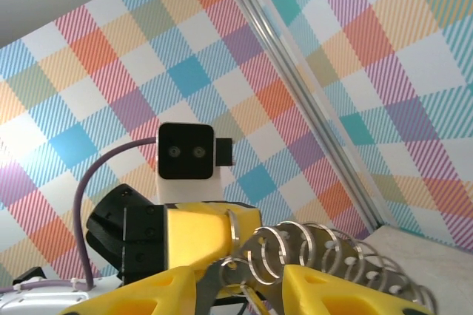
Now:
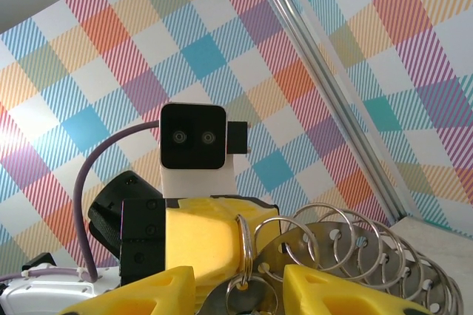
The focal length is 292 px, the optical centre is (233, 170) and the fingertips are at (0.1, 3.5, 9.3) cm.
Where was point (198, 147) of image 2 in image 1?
[190, 160]
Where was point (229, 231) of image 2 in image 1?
[221, 224]
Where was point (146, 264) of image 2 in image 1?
[146, 263]
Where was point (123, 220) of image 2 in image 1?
[125, 224]
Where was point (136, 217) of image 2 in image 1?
[136, 222]
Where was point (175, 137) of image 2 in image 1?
[170, 151]
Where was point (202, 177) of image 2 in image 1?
[194, 186]
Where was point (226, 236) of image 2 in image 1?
[219, 229]
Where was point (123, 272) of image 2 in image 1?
[125, 270]
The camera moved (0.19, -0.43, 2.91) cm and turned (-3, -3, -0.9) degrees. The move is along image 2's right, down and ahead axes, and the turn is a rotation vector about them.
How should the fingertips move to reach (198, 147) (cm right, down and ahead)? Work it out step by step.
In image 1: (190, 160)
Lens distortion: small
Corrected for the turn = (190, 160) rotated by (3, 3, 0.9) degrees = (206, 144)
Disparity in x = 206 - 198 = 8 px, too small to triangulate
Depth by eye ≈ 18.1 cm
Right of the camera = (x - centre x) · depth / focal length = (198 - 233) · 18.1 / 292 = -2.2 cm
Down from the camera = (y - centre y) · depth / focal length = (147 - 170) · 18.1 / 292 = -1.4 cm
From the fingertips = (right, down, depth) - fingertips = (-2.2, -1.4, 18.1) - (0.1, 3.5, 9.3) = (-2.3, -4.9, 8.8) cm
Is that point where the fingertips would close? no
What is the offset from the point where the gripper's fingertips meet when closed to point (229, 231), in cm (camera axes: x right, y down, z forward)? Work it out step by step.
In image 1: (221, 224)
Lens distortion: small
Corrected for the turn = (221, 224) rotated by (3, 3, 0.9) degrees = (236, 208)
Disparity in y = 208 - 231 = -23 px
Pixels from centre = 208 - 170 = 38 px
Depth = (focal length · move down - pixels from centre · move ahead) / disparity = (292 · (-0.43) - 38 · 2.91) / (-23) = (-125.56 - 110.58) / (-23) = -236.14 / (-23) = 10.3 cm
Right of the camera = (x - centre x) · depth / focal length = (229 - 233) · 10.3 / 292 = -0.1 cm
Down from the camera = (y - centre y) · depth / focal length = (231 - 170) · 10.3 / 292 = 2.2 cm
From the fingertips = (right, down, depth) - fingertips = (-0.1, 2.2, 10.3) - (0.1, 3.5, 9.3) = (-0.2, -1.3, 1.0) cm
Is that point where the fingertips would close? no
